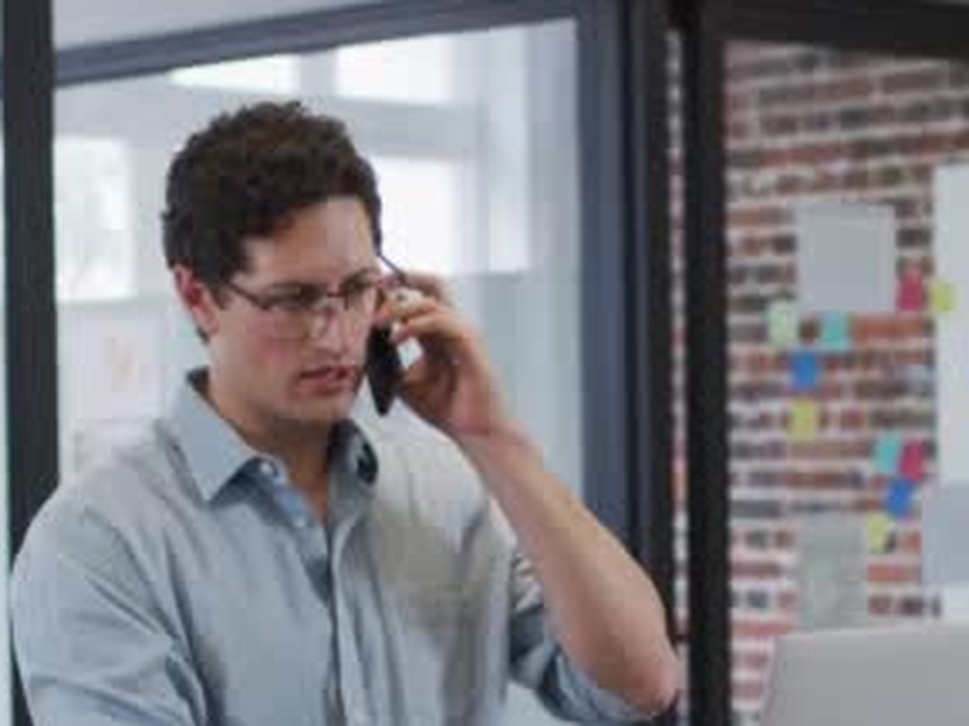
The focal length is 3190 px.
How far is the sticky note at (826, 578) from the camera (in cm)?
494.1
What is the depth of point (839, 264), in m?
4.949
